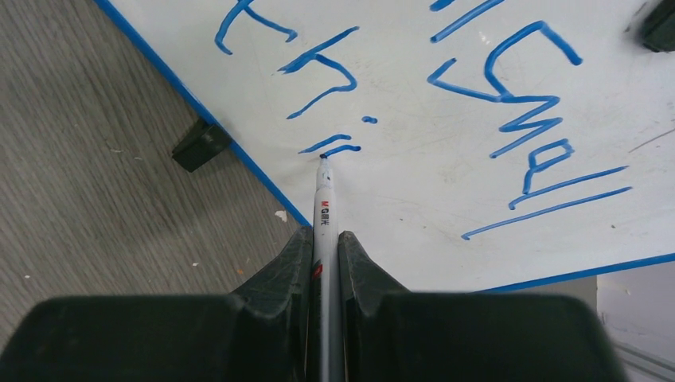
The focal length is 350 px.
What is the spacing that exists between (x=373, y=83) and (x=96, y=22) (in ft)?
0.453

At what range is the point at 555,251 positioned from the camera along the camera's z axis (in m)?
0.199

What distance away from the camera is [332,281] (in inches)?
4.36

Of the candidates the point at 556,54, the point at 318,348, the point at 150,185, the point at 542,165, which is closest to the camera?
the point at 318,348

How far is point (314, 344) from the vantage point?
9.5 centimetres

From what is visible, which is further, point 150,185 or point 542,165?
point 150,185

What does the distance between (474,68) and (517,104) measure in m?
0.026

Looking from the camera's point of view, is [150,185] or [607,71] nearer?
[607,71]

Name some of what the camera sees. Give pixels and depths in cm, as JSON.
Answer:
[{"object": "white marker", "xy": [324, 200], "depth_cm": 14.9}]

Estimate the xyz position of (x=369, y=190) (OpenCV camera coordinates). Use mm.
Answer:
(20, -3, 194)

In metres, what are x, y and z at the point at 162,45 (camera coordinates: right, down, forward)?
(-0.079, -0.069, 0.158)

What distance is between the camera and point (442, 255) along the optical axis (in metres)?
0.218

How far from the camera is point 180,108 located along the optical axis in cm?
19.2

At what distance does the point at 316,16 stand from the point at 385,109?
5.0 cm

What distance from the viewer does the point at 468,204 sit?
18.8 cm

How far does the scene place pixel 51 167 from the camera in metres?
0.165

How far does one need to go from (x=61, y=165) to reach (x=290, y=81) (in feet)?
0.393

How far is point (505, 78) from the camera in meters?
0.142
